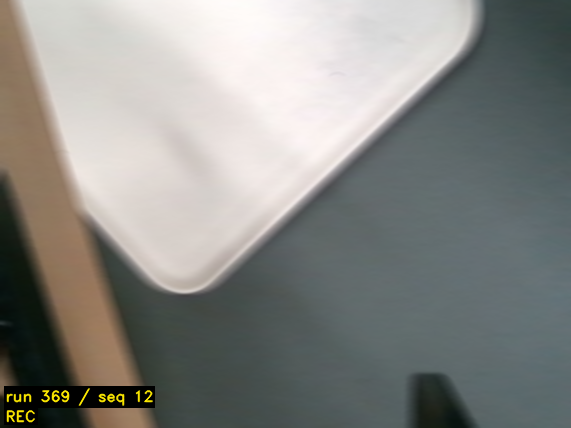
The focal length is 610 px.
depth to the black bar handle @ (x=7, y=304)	120 millimetres.
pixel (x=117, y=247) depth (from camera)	411 millimetres.
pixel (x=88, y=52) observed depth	385 millimetres.
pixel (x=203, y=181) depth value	393 millimetres.
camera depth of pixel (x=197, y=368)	423 millimetres.
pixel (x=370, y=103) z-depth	371 millimetres.
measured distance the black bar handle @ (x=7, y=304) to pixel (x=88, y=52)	301 millimetres.
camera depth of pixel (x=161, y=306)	417 millimetres.
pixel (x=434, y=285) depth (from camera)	391 millimetres.
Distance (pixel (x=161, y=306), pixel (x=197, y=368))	50 millimetres.
